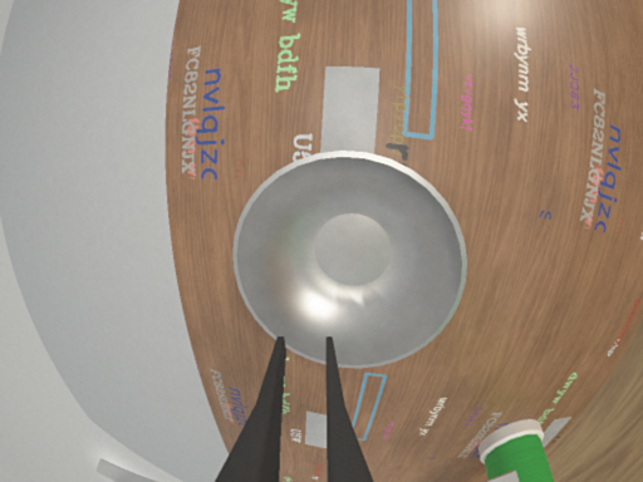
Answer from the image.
- Tell me whether the jaws would still fall short of the bowl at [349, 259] once pushed 7 centimeters along their axis.
- yes
- Hey, is the point at [338, 45] within 10 centimeters of your fingertips right now?
- no
- How far is the bowl displaced sideways from the gripper fingers? A rough figure will do. Answer in a sentence.
- That's 3 centimeters right.
- Would the hand remain short of the point at [590, 229] following a 10 centimeters forward move along its axis?
- no
- Where does the point at [590, 229] sit, left or right, with respect to the gripper? Answer in a sentence.
- It's right for the point at [590, 229].
